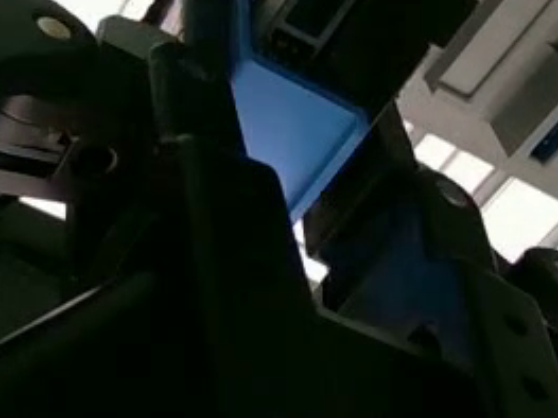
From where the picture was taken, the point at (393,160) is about 131 mm away.
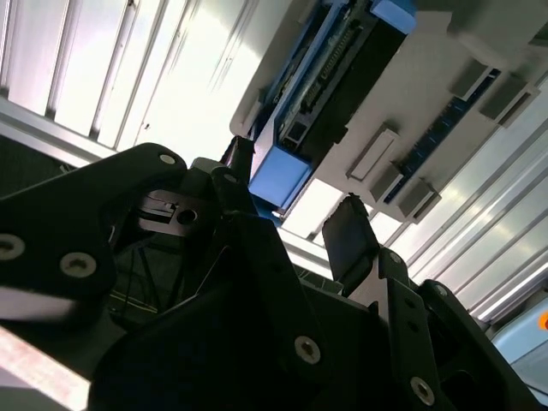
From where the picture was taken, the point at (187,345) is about 64 mm away.
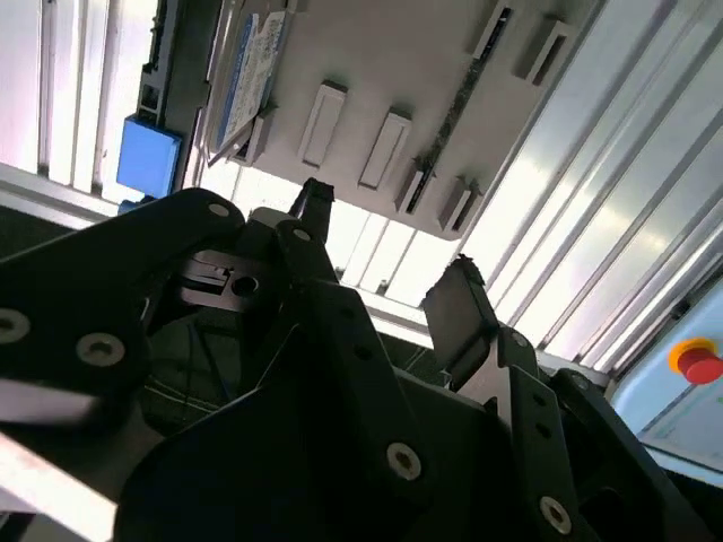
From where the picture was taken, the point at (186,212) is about 96 mm away.
